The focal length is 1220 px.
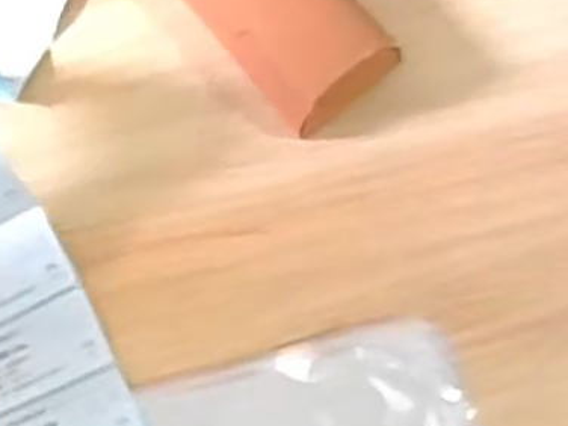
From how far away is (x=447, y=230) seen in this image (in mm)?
576

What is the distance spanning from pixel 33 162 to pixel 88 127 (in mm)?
32

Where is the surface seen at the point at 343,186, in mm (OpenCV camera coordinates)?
(29, -13, 586)

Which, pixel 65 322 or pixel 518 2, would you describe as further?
pixel 518 2

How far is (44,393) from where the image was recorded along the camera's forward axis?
1.784ft

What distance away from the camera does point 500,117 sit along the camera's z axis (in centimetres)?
59.4

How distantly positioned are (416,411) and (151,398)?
116 millimetres

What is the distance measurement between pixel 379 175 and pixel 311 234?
43 millimetres

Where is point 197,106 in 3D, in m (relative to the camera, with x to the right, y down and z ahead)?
(-0.043, -0.053, 0.601)

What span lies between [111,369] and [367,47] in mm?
193

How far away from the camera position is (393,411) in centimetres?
53.2

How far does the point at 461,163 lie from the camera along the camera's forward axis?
58.5 cm

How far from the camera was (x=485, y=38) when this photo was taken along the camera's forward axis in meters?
0.613

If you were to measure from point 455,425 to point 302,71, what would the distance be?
0.179 metres

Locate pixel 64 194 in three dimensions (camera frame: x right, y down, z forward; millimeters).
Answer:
(-105, -9, 577)

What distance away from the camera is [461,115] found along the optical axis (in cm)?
59.4

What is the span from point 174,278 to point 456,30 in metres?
0.189

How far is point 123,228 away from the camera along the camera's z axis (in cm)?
57.8

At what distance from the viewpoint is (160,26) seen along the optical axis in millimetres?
619
